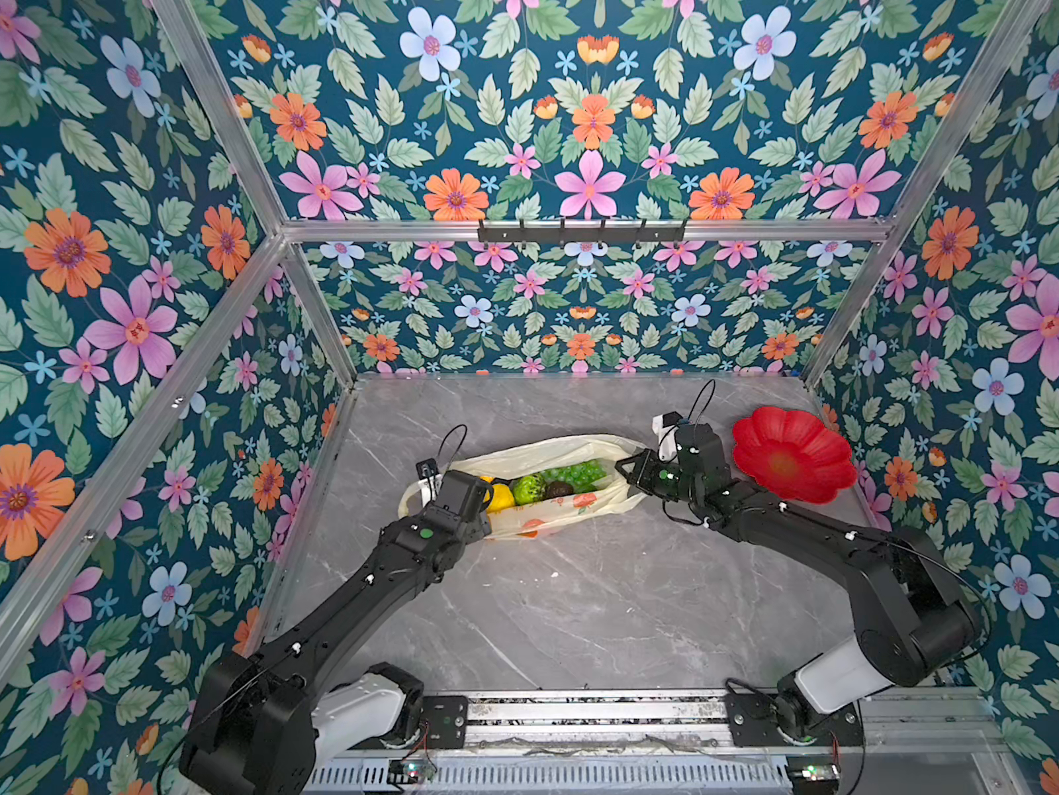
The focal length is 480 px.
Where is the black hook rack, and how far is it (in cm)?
(562, 234), 93.5 cm
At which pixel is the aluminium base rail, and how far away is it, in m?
(667, 744), 0.737 m
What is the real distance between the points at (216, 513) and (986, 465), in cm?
126.2
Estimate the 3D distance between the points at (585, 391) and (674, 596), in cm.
52.6
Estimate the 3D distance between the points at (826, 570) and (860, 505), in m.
0.637
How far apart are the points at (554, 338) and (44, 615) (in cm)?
95.0
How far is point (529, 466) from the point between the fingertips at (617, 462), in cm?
16.3
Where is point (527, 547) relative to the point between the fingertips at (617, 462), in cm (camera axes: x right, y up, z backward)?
-16.8, -17.0, -5.2
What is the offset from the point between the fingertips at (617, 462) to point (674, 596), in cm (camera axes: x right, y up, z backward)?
10.4, -24.3, 1.1
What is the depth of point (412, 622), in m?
0.862
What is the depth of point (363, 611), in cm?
49.9
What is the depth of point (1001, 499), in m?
0.753
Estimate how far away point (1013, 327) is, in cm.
72.6
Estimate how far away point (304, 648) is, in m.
0.444
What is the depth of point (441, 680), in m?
0.801
